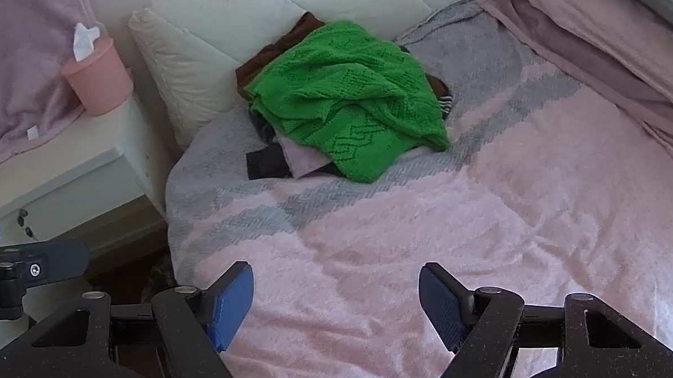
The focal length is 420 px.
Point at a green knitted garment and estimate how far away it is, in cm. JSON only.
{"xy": [344, 92], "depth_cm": 61.7}
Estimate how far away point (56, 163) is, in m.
0.624
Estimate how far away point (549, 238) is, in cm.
55.0
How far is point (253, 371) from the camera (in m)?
0.490
